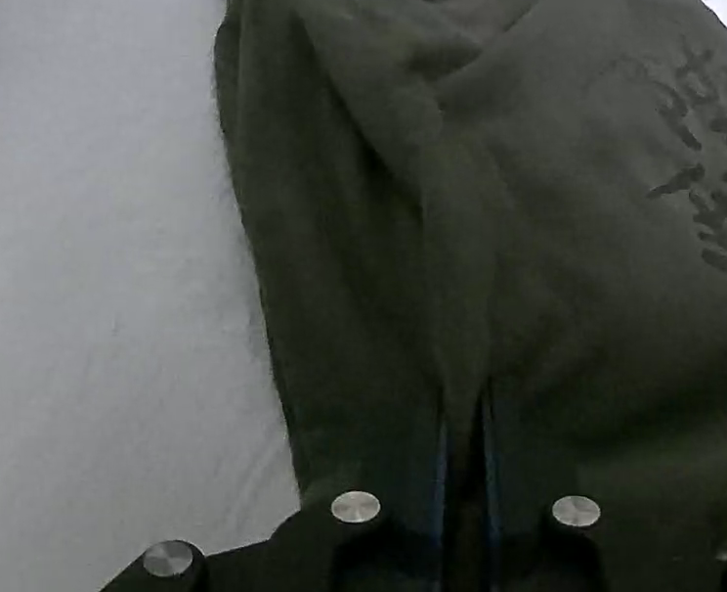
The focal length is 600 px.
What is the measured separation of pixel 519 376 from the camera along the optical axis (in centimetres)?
14.8

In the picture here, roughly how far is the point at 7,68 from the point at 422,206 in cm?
23.7

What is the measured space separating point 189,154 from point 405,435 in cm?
15.7

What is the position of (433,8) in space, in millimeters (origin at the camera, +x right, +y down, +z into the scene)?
(29, -130, 249)

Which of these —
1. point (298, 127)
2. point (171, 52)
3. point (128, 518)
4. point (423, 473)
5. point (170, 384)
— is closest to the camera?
point (423, 473)

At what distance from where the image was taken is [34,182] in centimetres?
21.0

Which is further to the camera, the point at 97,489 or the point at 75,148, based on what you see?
the point at 75,148

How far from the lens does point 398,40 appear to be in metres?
0.221

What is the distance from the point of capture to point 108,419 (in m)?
0.159

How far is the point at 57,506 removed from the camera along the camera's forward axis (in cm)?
14.3

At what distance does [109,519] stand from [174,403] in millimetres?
38

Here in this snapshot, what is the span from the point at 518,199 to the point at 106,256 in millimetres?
137

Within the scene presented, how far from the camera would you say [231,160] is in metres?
0.211

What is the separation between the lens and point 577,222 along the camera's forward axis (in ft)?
0.572

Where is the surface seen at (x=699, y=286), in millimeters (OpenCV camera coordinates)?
(100, -1, 160)

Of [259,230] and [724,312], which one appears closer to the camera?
[724,312]

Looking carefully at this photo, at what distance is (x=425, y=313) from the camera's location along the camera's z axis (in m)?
0.154

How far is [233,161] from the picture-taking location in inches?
8.15

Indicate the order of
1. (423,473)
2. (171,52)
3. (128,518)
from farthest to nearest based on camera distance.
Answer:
(171,52)
(128,518)
(423,473)

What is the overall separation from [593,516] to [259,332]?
120 mm

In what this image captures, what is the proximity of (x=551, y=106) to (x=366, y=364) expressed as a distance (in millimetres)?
124

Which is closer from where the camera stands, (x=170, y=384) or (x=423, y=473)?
(x=423, y=473)

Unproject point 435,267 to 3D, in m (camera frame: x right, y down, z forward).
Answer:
(0.019, -0.008, 0.159)
